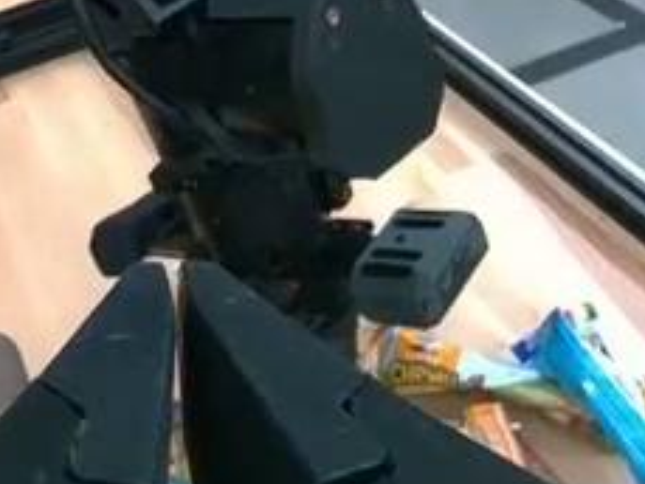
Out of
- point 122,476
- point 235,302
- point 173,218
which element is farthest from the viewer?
point 173,218

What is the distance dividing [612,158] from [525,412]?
19.1cm

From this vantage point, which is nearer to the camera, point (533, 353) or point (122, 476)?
point (122, 476)

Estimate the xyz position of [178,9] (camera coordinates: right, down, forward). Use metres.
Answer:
(-0.049, -0.080, 0.310)

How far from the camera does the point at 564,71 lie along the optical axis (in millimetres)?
2088

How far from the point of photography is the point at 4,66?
0.698 meters

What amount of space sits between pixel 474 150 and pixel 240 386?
550 millimetres

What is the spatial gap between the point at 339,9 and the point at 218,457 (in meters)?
0.218

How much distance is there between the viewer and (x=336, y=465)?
66 millimetres

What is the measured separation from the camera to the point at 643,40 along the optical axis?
2155 millimetres

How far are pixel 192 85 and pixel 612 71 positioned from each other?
1.881 metres

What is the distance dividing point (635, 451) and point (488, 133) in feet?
0.846

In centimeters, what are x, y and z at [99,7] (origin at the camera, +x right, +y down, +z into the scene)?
(-8.3, -8.8, 33.3)

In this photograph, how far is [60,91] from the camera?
0.688 m

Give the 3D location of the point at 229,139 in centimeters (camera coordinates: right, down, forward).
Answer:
(-3.5, -3.8, 34.4)

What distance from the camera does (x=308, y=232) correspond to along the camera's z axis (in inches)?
15.66

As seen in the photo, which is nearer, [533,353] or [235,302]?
[235,302]

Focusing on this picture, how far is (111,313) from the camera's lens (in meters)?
0.088

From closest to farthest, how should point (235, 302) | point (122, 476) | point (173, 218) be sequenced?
point (122, 476)
point (235, 302)
point (173, 218)

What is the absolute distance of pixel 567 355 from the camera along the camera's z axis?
44.2 centimetres

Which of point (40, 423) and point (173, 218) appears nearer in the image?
point (40, 423)

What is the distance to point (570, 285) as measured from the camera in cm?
53.5
